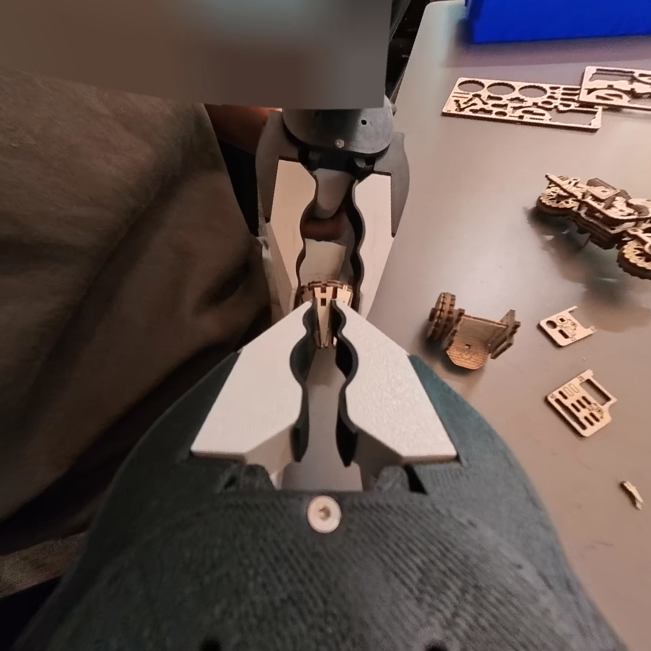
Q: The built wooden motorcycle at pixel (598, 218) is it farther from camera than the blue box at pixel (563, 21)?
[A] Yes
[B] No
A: B
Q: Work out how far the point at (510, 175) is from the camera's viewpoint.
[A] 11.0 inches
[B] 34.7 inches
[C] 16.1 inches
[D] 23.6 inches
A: A
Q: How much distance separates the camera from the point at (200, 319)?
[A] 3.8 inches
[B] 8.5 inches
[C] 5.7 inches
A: B
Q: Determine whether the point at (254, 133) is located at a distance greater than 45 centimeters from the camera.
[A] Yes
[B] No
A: B
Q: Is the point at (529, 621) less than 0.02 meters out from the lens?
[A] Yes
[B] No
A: B
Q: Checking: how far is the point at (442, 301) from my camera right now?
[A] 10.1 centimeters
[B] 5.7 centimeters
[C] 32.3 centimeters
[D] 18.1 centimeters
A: D
